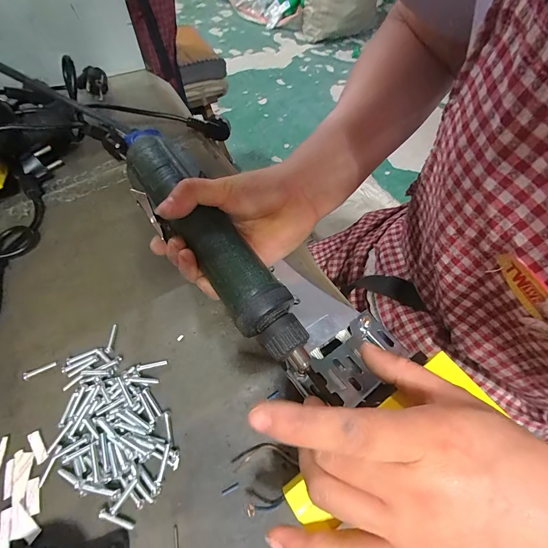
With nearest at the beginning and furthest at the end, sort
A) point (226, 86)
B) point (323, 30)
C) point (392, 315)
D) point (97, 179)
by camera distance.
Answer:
point (392, 315)
point (97, 179)
point (226, 86)
point (323, 30)

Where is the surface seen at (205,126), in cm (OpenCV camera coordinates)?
(-9.2, -20.0, 40.1)

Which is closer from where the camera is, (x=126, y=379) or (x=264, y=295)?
(x=264, y=295)

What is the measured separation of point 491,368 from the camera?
0.710 ft

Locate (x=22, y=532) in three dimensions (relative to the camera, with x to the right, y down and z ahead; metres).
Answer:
(-0.147, 0.151, 0.174)

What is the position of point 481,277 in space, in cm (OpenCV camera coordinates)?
(13.0, 0.2, 18.6)

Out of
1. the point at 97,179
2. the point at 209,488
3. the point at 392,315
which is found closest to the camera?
the point at 209,488

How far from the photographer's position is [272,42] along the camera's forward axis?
225.0 centimetres

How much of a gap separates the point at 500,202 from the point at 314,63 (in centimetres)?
236.6

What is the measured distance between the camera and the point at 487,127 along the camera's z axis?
149 millimetres

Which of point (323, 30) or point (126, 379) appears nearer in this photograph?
point (126, 379)

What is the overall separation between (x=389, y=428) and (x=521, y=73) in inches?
6.45

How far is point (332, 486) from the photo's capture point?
5.28 inches

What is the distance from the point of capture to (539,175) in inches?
5.40

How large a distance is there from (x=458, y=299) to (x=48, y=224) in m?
0.384

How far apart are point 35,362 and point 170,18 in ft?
3.113

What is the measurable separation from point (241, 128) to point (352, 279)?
1.509 meters

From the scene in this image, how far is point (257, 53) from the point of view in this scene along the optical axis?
218.7 cm

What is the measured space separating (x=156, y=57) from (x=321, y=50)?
1767 millimetres

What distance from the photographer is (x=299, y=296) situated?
401 mm

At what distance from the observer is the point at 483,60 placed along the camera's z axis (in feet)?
0.509

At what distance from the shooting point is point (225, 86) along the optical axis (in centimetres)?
105.9

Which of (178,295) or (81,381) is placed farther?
(178,295)
